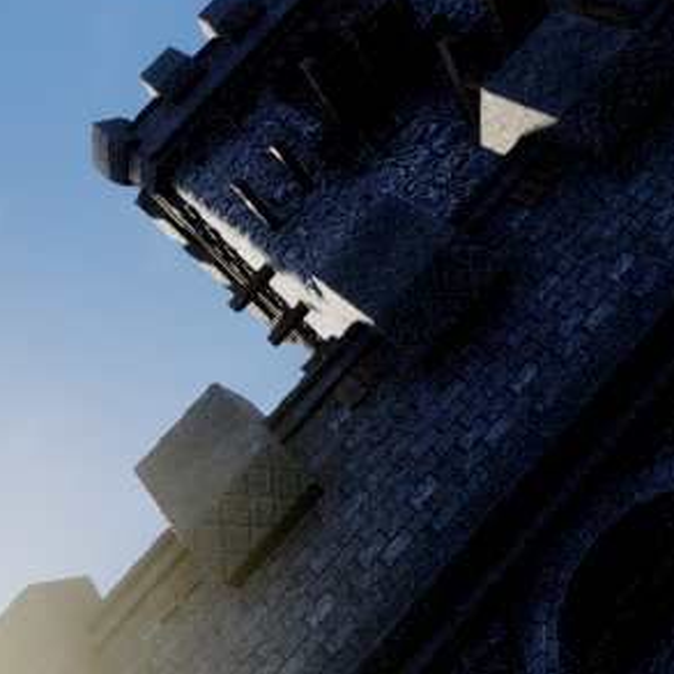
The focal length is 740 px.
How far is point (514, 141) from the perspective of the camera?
9.14 meters

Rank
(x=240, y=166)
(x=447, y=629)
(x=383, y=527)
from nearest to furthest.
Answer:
1. (x=447, y=629)
2. (x=383, y=527)
3. (x=240, y=166)

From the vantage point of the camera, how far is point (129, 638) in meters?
7.91

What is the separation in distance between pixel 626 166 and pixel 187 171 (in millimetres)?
14653

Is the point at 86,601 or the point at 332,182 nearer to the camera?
the point at 86,601

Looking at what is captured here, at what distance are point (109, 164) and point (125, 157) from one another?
0.73 m

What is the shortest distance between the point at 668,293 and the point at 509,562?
2.98 meters

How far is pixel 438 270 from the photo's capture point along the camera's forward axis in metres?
7.79

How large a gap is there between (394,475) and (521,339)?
189 centimetres

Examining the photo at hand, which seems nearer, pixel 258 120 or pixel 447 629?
pixel 447 629

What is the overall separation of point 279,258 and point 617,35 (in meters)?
10.2

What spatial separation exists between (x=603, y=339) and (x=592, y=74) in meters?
3.06

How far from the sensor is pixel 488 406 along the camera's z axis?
729 centimetres

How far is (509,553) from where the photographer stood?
6.58 metres

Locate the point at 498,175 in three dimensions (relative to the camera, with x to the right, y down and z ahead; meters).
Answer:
(1.92, -1.91, 8.70)

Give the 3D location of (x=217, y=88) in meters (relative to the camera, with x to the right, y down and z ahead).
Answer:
(-3.31, -6.93, 20.74)

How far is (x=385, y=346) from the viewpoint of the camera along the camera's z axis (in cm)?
821

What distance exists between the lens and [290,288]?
1895cm

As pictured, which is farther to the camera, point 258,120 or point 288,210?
point 258,120

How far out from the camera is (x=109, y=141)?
69.5 feet

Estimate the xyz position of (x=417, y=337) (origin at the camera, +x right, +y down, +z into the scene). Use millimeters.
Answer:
(848, 2, 7646)

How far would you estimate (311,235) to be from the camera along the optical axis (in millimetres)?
16974

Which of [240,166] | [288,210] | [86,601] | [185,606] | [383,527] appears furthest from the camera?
[240,166]
